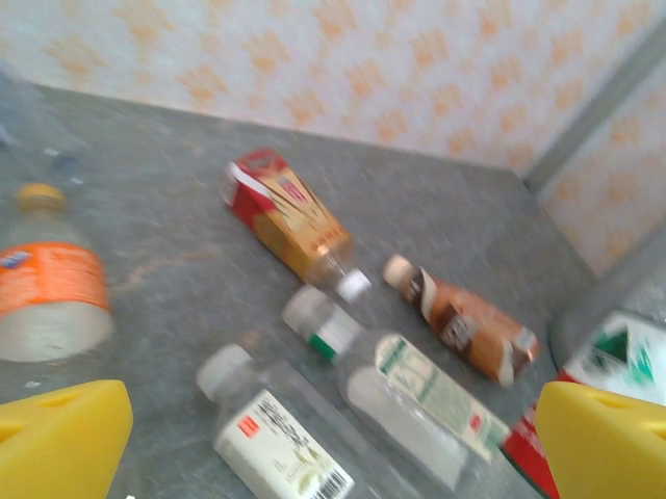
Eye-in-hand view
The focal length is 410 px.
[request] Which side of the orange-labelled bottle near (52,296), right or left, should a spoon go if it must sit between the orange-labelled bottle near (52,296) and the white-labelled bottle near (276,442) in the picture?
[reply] Right.
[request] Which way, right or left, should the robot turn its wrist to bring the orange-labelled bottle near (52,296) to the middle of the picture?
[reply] Left.
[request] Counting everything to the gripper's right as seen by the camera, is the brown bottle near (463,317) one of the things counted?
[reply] Yes.
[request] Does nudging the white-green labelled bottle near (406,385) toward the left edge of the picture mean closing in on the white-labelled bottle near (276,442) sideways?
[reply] Yes.
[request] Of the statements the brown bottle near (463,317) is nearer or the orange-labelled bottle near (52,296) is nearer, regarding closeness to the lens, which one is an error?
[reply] The brown bottle is nearer.
